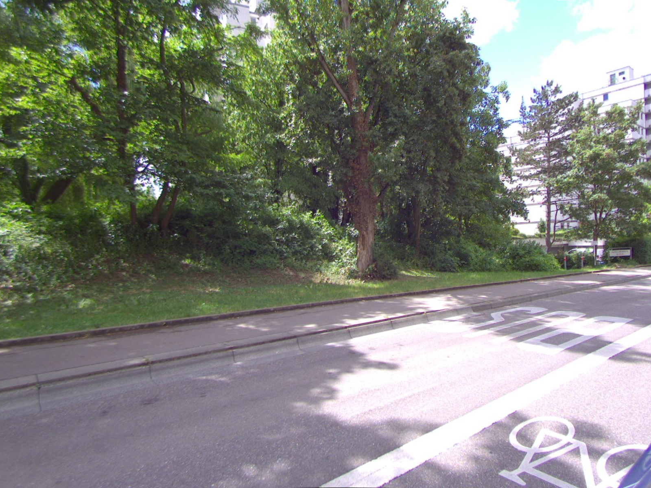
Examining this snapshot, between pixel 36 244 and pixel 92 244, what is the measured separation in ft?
4.19

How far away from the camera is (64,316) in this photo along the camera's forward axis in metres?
6.98

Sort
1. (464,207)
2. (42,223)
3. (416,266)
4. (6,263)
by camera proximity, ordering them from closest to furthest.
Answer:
1. (6,263)
2. (42,223)
3. (416,266)
4. (464,207)

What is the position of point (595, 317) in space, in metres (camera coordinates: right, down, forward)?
(5.37, 1.40, 7.80)

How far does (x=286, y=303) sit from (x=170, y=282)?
13.8ft

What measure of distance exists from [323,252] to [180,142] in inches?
242

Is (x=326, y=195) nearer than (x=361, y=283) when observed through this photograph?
No

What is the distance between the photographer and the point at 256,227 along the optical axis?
1470 centimetres

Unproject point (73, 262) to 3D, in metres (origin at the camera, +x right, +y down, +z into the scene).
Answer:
(-6.56, 0.45, 10.85)

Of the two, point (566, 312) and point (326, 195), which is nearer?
point (566, 312)

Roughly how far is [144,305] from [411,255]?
1291 centimetres

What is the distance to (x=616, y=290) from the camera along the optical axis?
11856mm

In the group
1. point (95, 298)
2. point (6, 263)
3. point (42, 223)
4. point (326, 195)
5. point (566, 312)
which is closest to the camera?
point (566, 312)

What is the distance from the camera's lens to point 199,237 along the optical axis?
1434cm

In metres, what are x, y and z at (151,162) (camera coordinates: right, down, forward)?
(-4.77, -2.16, 11.31)

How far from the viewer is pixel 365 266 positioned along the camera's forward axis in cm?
1368

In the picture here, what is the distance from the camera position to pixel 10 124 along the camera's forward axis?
17.7m

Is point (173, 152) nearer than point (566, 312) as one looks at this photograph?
No

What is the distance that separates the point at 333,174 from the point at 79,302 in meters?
7.97

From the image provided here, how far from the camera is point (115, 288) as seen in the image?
10134mm

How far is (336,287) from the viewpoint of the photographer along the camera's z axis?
10685 millimetres

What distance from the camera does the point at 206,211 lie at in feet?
52.3

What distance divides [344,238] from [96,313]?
1156cm
